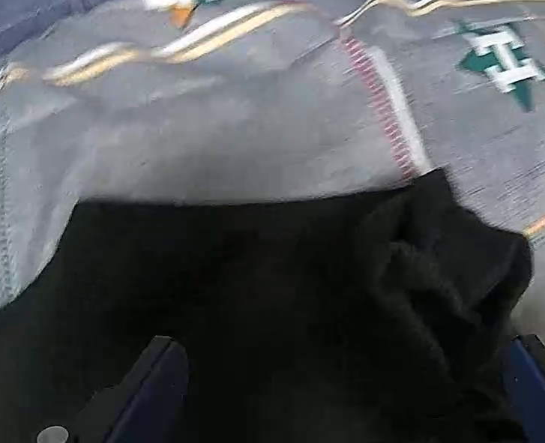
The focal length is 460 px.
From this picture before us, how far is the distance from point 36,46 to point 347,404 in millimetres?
278

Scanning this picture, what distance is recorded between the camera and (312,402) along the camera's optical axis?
18.5 centimetres

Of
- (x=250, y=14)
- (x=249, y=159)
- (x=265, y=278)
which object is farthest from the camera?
(x=250, y=14)

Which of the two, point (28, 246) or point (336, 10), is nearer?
point (28, 246)

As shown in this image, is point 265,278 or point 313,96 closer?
point 265,278

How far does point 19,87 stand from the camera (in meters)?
0.240

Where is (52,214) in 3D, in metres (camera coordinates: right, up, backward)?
(-0.108, 0.003, -0.207)

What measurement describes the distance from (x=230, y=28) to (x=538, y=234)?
0.735 ft

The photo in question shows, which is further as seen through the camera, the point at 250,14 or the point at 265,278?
the point at 250,14

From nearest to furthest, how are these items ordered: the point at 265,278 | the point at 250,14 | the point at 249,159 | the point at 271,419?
the point at 271,419
the point at 265,278
the point at 249,159
the point at 250,14

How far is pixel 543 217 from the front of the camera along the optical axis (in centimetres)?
24.8

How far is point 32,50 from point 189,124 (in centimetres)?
13.1

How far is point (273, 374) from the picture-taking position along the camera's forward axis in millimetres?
188

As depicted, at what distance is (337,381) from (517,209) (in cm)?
15.1

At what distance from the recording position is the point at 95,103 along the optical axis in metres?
0.237

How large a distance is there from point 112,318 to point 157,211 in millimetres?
54

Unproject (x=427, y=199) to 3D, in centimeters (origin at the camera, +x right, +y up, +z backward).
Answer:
(7.7, 1.1, -22.2)

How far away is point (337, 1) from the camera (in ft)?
0.990

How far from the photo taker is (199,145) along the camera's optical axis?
23.2cm

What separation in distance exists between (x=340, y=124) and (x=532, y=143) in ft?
0.457

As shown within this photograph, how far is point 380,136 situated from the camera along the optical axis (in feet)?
0.791

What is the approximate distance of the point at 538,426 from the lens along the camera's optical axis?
0.082 metres

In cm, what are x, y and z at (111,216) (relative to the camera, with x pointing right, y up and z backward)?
(-7.4, 0.2, -20.3)
